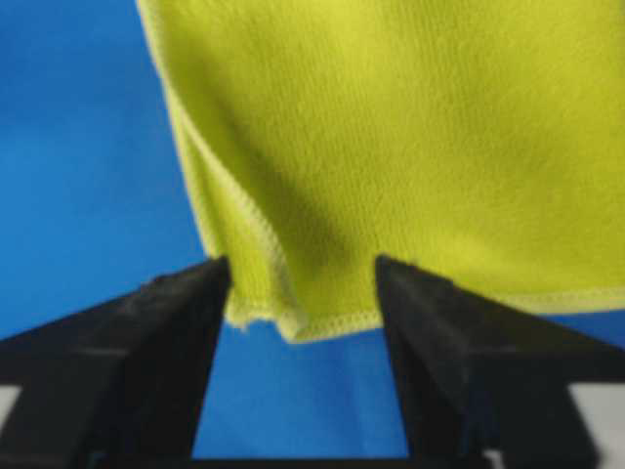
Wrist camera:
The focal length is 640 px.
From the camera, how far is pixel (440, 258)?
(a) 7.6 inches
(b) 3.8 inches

(a) 7.6 inches

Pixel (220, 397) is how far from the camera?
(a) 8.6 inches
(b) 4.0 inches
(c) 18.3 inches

(a) 8.6 inches

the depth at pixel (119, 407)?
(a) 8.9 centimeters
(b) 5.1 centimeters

(a) 8.9 centimeters

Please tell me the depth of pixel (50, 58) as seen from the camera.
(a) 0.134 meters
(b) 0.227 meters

(b) 0.227 meters

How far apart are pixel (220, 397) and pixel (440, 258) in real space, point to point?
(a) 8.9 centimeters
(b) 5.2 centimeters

(a) 8.9 centimeters

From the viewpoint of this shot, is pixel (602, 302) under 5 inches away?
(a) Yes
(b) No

(b) No

